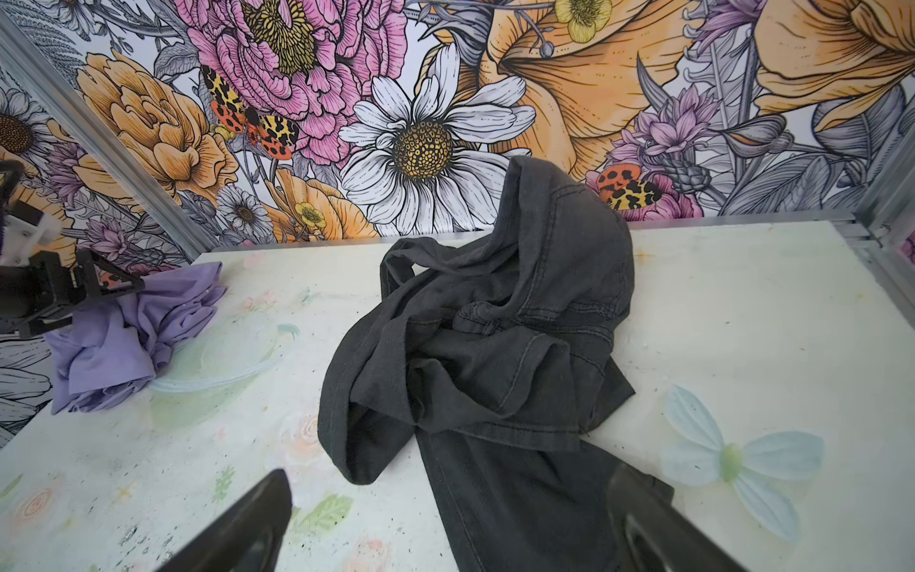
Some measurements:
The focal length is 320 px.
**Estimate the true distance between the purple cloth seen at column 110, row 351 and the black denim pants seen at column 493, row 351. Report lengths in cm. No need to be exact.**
around 55 cm

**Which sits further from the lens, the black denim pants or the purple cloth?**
the purple cloth

